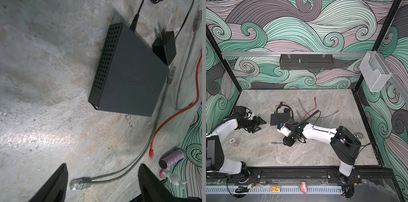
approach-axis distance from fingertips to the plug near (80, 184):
2.5 inches
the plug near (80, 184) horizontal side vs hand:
Left
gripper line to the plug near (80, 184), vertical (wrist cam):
Down 5.2 inches
